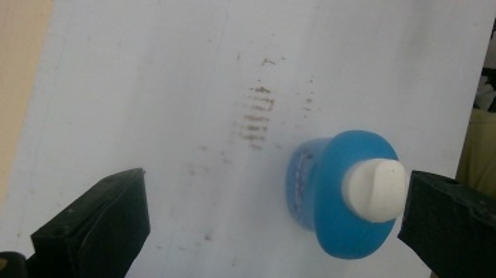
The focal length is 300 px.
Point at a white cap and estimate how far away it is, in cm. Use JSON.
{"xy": [375, 183], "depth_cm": 14.2}
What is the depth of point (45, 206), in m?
0.343
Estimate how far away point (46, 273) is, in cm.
6.0
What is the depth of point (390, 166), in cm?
14.2
